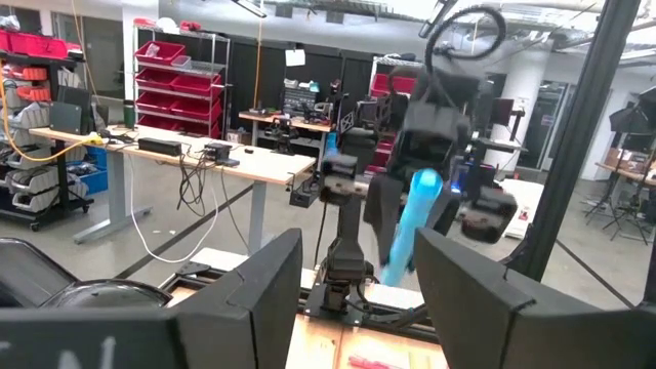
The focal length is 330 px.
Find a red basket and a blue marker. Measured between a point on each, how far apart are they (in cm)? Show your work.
Red basket: at (171, 50), depth ~ 467.3 cm
Blue marker: at (428, 189), depth ~ 24.8 cm
Difference across the image ~ 303.4 cm
Depth difference = 467.3 - 24.8 = 442.5 cm
Distance = sqrt(difference across the image**2 + depth difference**2) = sqrt(303.4**2 + 442.5**2) = 536.5 cm
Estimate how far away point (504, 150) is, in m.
3.642
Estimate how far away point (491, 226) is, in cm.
31.7
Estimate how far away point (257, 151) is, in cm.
249.4
